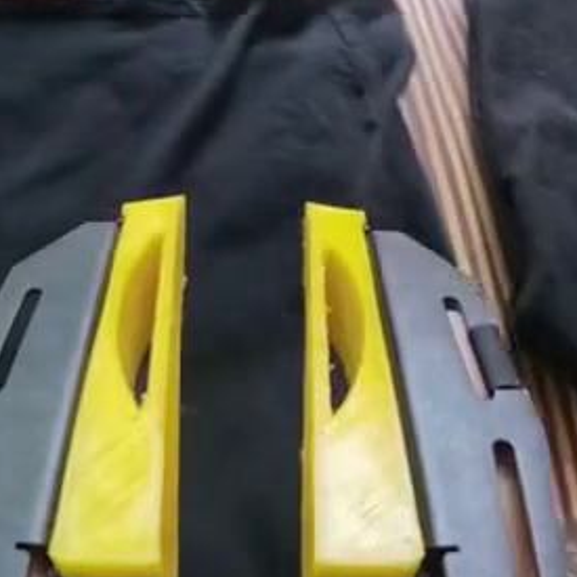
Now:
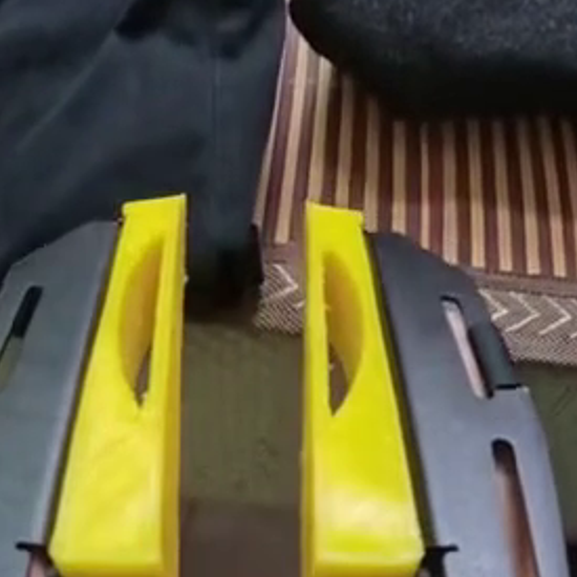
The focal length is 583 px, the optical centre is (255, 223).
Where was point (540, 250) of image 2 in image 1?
out of view
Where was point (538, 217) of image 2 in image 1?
out of view
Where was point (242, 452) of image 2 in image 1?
out of view
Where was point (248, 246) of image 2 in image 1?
hidden
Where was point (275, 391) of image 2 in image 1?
out of view
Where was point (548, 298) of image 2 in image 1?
out of view
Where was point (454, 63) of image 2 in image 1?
out of view
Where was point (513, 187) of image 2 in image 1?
out of view
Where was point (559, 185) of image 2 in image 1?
out of view
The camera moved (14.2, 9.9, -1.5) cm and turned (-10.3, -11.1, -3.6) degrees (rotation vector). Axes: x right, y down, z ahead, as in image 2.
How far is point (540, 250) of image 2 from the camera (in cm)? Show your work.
In image 1: out of view, so can't triangulate
Depth by eye ≈ 23.0 cm
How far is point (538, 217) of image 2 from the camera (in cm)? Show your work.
In image 1: out of view, so can't triangulate
Depth by eye ≈ 23.6 cm
